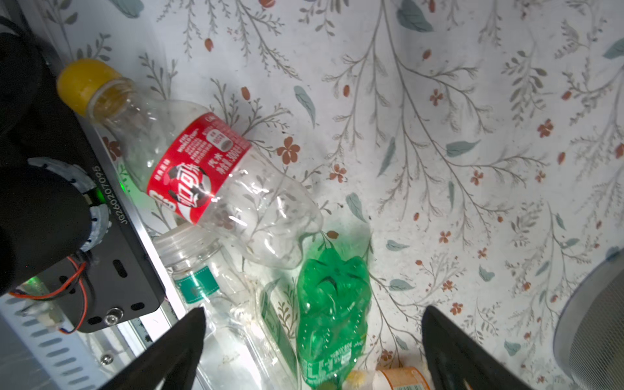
Input: Shift the hand to face the yellow cap seen at (x=87, y=73): how much over and up or down, in meters? Just the number. Use signs: + is right and down.
Output: -0.117, -0.089
Input: What is the vertical displacement of the red label from the gripper axis in the gripper frame, in meters? Just the number. Positive means down.
Output: -0.054
Input: lateral offset of the red label from the gripper fingers, in meters? Just the number. Positive means right.
Output: -0.057
